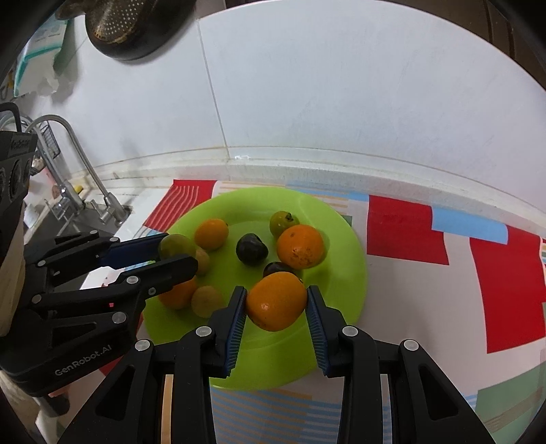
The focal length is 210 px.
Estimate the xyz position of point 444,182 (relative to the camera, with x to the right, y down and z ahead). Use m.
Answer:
(0.206, -0.064, 0.190)

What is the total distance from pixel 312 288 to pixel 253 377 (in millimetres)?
80

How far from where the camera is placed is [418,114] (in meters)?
0.153

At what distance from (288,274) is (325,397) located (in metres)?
0.103

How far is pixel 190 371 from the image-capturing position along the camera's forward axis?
54 mm

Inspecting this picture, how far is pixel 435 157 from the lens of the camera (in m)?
0.180

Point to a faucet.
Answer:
(95, 177)

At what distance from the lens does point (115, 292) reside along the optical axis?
7.7cm

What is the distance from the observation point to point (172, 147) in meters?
0.281

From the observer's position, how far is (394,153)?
19.8 cm

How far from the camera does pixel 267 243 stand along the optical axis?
0.214 meters

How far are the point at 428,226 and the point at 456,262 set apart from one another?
0.185 ft

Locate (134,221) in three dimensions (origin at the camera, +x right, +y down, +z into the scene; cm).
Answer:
(-22.8, -2.2, 28.3)

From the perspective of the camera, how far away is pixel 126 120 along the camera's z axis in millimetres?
250

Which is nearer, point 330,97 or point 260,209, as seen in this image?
point 330,97

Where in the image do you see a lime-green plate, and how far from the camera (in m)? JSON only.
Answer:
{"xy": [341, 232], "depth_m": 0.196}

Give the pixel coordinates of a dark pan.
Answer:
(136, 30)

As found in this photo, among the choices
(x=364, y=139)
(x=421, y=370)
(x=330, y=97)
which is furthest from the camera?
(x=364, y=139)

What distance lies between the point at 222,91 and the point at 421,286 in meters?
0.299

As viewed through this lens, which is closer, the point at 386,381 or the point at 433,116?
the point at 386,381
